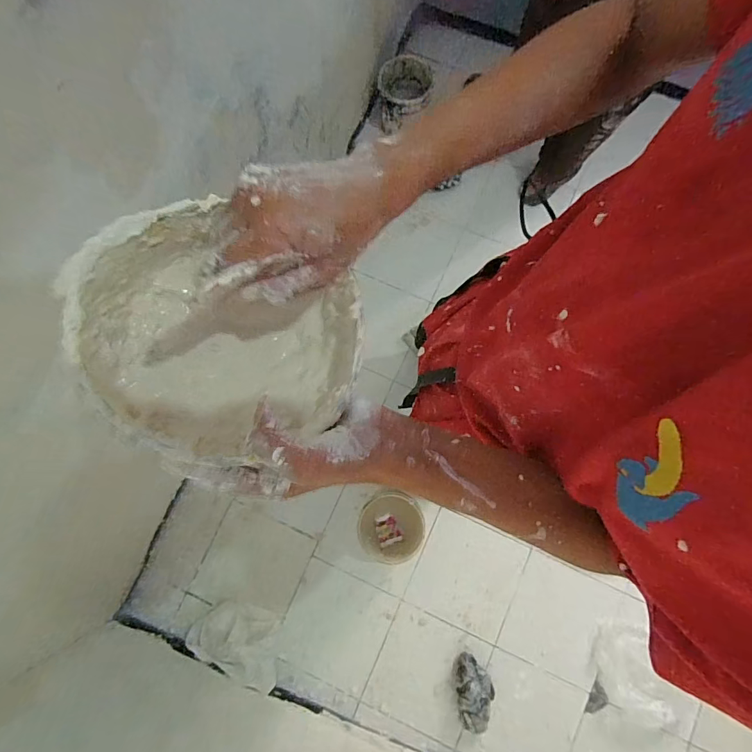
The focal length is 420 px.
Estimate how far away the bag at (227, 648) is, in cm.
122.9
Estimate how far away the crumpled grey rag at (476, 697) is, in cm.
122.3
